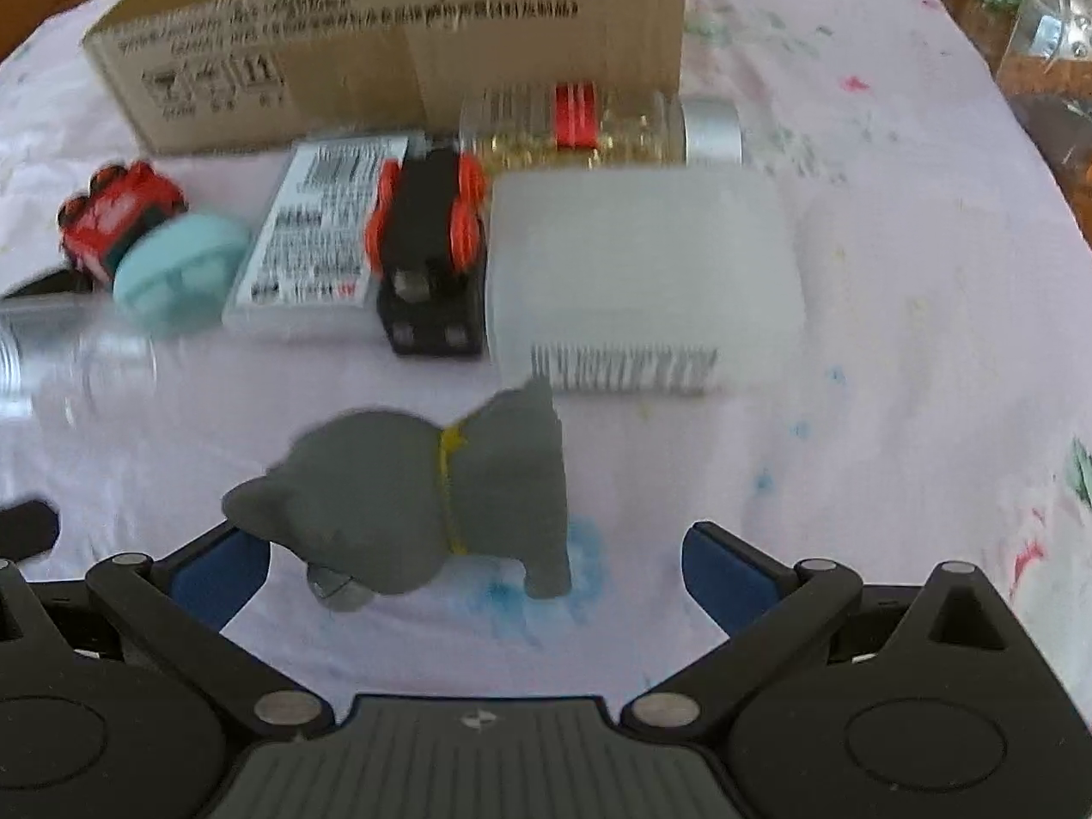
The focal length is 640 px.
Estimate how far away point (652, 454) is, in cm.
17.2
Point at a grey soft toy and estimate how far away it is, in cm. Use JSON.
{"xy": [373, 497], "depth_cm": 11.9}
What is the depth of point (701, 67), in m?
0.264
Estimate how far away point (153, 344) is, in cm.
21.2
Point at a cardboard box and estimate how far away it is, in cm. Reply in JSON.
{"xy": [359, 0], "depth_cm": 19.4}
